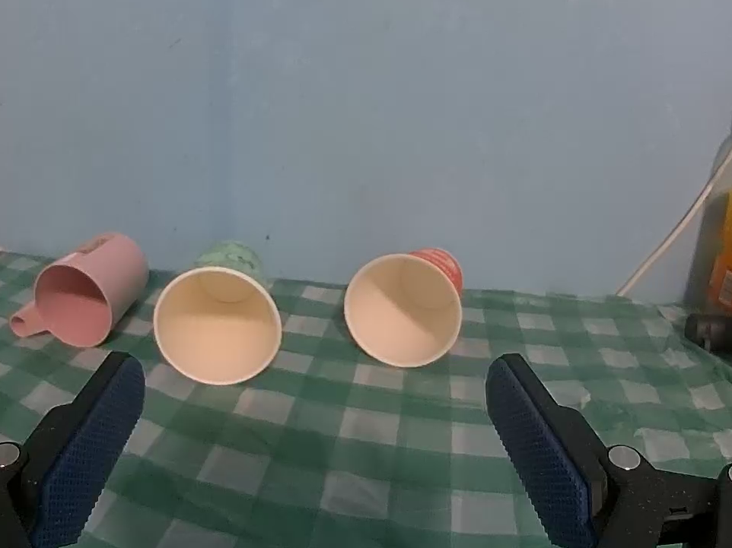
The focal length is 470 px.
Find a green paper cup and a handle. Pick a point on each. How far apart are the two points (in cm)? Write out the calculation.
Green paper cup: at (218, 323), depth ≈ 35.5 cm
Handle: at (29, 321), depth ≈ 33.2 cm
Gap across the image ≈ 16.2 cm
Depth gap = 35.5 − 33.2 = 2.3 cm
Distance = √(gap across the image² + depth gap²) = √(16.2² + 2.3²) = 16.4 cm
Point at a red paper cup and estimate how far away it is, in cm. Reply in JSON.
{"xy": [405, 308], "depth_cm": 39.3}
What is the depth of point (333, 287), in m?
0.456
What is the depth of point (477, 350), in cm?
35.3
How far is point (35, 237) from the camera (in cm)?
50.0
